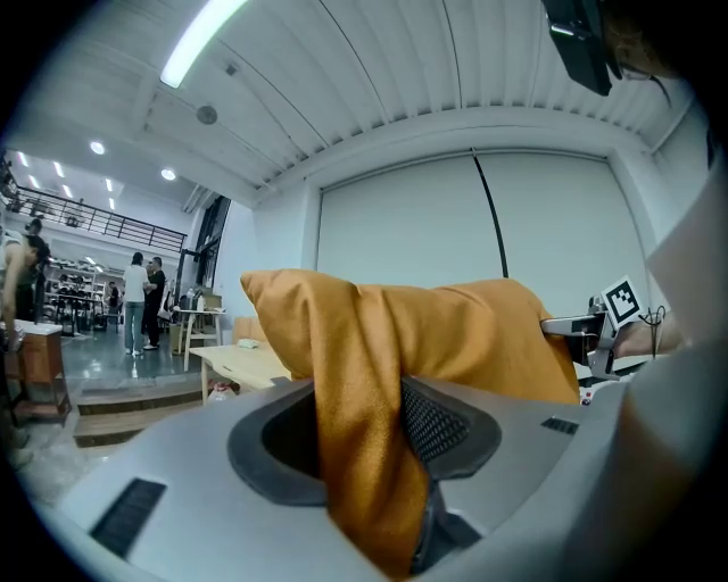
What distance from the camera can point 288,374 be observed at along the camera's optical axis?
77.7 centimetres

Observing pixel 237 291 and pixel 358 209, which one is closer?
pixel 358 209

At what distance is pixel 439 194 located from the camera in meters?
1.36

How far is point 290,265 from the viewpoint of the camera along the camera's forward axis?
171.9 centimetres

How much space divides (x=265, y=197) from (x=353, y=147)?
4.894 ft

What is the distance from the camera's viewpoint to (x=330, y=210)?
6.128ft

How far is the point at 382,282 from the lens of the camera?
4.926 feet

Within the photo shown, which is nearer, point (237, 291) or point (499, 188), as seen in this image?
point (499, 188)

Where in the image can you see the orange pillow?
(460, 330)

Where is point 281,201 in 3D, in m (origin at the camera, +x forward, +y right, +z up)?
(1.993, -1.062, 1.214)

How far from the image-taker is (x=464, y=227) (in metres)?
1.25

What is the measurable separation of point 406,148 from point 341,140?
2.405 feet

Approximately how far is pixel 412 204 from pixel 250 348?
1946 mm

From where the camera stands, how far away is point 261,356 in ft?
3.60

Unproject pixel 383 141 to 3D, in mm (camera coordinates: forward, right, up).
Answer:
(1336, 207, 1469)

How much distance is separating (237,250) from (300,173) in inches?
62.35

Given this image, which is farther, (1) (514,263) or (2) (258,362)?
(1) (514,263)

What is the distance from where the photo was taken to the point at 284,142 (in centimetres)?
148.0
